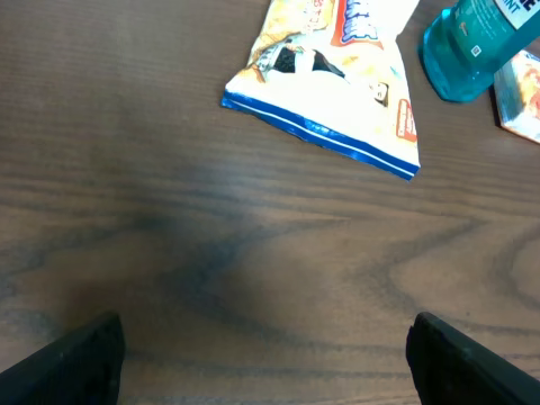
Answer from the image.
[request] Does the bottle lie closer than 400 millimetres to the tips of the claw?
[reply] Yes.
